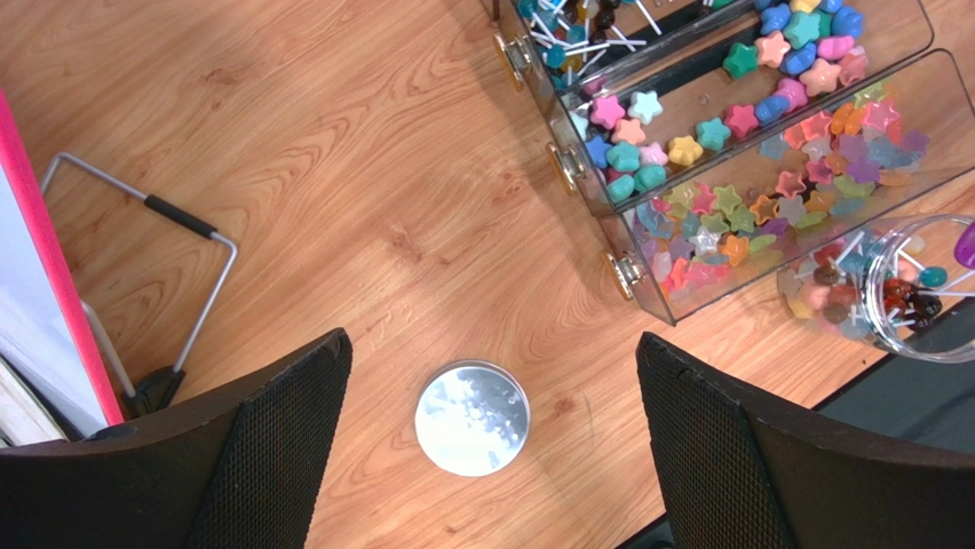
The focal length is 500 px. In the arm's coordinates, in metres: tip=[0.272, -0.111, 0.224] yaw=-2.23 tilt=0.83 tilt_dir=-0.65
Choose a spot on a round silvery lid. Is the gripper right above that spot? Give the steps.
Round silvery lid: pixel (472, 411)
Where the gripper would land: (499, 290)
Error right in the picture ≈ -0.019 m
Error up in the picture ≈ -0.088 m
Picture right, in the arm's axes = (cos(yaw), sin(yaw)) = (cos(-2.23), sin(-2.23)) = (-0.612, -0.790)
Picture up, in the arm's axes = (-sin(yaw), cos(yaw)) = (0.790, -0.612)
Move = error right × picture right + error up × picture up = -0.019 × (-0.612, -0.790) + (-0.088) × (0.790, -0.612) = (-0.058, 0.069) m
Target = tip + move = (0.272, -0.111) + (-0.058, 0.069) = (0.214, -0.042) m
Distance to move = √((-0.058)² + 0.069²) = 0.090 m
Lined up (within 0.02 m)? 0.090 ≥ 0.02, so no
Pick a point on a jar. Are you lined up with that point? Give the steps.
Jar: pixel (871, 291)
Where the gripper would land: (499, 290)
Error right in the picture ≈ 0.216 m
Error up in the picture ≈ 0.008 m
Picture right, in the arm's axes = (cos(yaw), sin(yaw)) = (cos(-2.23), sin(-2.23)) = (-0.612, -0.790)
Picture up, in the arm's axes = (-sin(yaw), cos(yaw)) = (0.790, -0.612)
Move = error right × picture right + error up × picture up = 0.216 × (-0.612, -0.790) + 0.008 × (0.790, -0.612) = (-0.126, -0.176) m
Target = tip + move = (0.272, -0.111) + (-0.126, -0.176) = (0.146, -0.287) m
Distance to move = √((-0.126)² + (-0.176)²) = 0.216 m
Lined up (within 0.02 m)? 0.216 ≥ 0.02, so no
